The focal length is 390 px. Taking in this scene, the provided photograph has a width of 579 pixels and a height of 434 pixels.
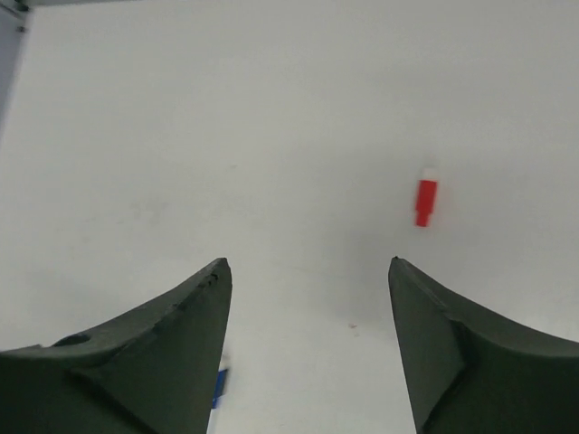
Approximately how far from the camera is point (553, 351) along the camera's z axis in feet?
0.19

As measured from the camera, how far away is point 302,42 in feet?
1.16

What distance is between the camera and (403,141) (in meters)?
0.30

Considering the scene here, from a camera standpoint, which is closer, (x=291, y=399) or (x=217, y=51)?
(x=291, y=399)

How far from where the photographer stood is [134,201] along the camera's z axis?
15.91 inches

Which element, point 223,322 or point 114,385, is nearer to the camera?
point 114,385

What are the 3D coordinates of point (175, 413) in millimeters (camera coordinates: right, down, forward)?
(-26, 45, 90)

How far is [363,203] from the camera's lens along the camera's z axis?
30.9 centimetres

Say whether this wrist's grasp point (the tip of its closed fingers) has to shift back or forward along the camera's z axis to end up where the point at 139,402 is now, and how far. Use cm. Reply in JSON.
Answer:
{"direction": "back", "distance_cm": 7.7}

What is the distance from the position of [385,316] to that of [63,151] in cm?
39.7

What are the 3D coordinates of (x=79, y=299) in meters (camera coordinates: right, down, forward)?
(-0.215, 0.085, 0.413)

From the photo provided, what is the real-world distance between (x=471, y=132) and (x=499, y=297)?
122mm

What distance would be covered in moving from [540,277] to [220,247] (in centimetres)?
25.4

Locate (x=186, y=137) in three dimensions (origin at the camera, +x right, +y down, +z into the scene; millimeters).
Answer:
(-100, -77, 390)

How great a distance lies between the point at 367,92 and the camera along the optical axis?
32.2 centimetres

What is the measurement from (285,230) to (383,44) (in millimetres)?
176

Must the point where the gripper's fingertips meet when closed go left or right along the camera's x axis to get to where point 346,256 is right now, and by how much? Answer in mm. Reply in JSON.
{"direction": "right", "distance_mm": 37}

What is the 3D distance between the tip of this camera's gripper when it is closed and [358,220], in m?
0.17

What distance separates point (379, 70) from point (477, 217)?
0.475 feet

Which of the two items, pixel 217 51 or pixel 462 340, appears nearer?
pixel 462 340

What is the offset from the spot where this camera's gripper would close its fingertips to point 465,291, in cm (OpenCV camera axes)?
(11.7, 3.4, 12.1)

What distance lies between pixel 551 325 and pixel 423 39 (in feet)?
0.77

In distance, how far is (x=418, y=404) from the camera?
0.347 ft

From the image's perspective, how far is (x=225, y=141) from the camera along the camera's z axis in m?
0.37

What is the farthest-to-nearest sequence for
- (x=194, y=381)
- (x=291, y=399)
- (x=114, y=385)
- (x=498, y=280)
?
(x=291, y=399)
(x=498, y=280)
(x=194, y=381)
(x=114, y=385)

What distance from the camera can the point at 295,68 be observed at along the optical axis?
1.158ft

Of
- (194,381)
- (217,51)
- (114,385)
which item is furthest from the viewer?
(217,51)
